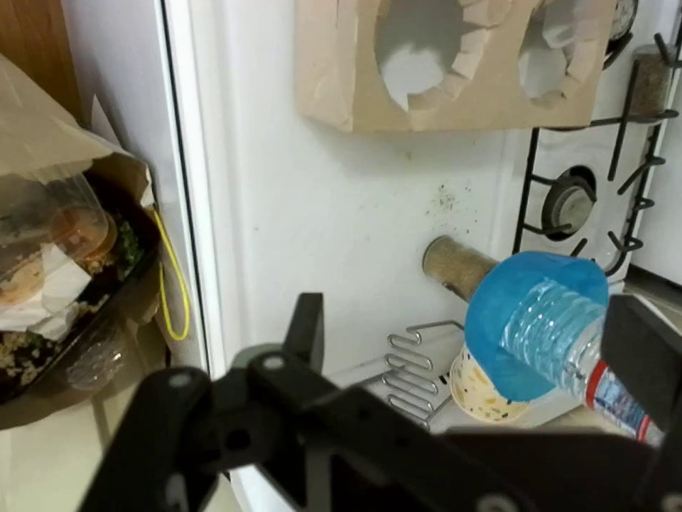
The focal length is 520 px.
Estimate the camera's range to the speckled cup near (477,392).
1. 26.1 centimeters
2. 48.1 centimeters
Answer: 2. 48.1 centimeters
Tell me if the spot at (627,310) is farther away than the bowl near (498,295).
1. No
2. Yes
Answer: 1. No
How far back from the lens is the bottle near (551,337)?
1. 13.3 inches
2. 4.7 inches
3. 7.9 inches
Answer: 1. 13.3 inches
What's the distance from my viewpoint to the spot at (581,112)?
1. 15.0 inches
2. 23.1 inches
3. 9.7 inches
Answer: 1. 15.0 inches
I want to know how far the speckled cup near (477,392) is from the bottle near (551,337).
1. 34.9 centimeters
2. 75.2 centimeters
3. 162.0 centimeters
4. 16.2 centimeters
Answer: 4. 16.2 centimeters
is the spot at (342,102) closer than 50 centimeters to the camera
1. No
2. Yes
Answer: 2. Yes
